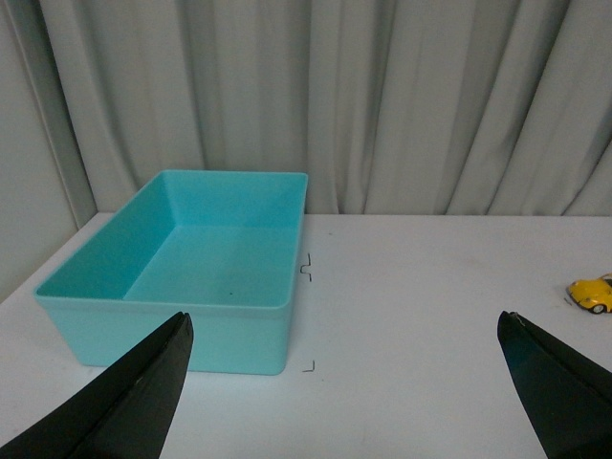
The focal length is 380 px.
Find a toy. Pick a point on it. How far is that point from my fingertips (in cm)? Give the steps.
Where the fingertips would meet: pixel (339, 315), depth ≈ 10.2 cm
Toy: pixel (593, 294), depth ≈ 47.1 cm
Ahead = object depth − fingertip depth = 47.1 − 10.2 = 36.9 cm
Right of the fingertips ≈ 34.9 cm
Down from the fingertips ≈ 5.2 cm
Total distance = √(ahead² + right² + down²) = √(36.9² + 34.9² + 5.2²) = 51.1 cm
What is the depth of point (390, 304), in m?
0.495
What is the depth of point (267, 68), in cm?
52.3
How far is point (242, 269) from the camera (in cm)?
55.7
